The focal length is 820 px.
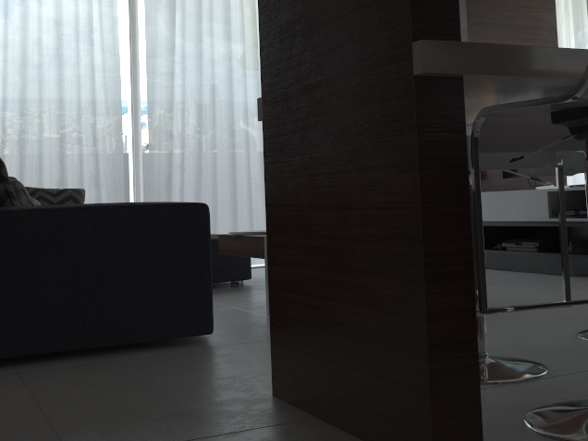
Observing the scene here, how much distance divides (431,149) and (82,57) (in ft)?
16.7

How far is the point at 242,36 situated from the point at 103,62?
1130mm

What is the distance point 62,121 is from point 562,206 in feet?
15.0

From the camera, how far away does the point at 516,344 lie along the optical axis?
2643mm

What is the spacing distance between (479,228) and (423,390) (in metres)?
0.49

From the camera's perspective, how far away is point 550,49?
1.53m

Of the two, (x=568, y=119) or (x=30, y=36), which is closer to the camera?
(x=568, y=119)

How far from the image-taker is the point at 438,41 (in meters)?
1.42

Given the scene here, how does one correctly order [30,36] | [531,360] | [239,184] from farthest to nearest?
1. [239,184]
2. [30,36]
3. [531,360]

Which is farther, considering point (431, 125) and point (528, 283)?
point (528, 283)

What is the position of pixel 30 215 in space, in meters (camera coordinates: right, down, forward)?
(-0.86, -0.02, 2.71)

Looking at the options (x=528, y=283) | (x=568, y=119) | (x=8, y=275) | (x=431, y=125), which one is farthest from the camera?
(x=528, y=283)

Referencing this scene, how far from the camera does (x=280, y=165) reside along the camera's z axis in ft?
6.57

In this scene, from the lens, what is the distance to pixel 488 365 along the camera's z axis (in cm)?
223

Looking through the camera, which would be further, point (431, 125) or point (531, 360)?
point (531, 360)

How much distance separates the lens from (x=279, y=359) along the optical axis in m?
2.06

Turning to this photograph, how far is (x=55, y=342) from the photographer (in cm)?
275

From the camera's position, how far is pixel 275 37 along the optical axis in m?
2.00

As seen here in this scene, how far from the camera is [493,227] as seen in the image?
544 cm

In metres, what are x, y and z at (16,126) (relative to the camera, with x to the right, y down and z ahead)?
(-1.98, -0.68, 5.88)

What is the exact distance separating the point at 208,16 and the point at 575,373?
4.89 meters

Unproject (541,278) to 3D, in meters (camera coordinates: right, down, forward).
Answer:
(1.40, 0.33, 4.60)

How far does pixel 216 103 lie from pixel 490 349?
14.0 ft
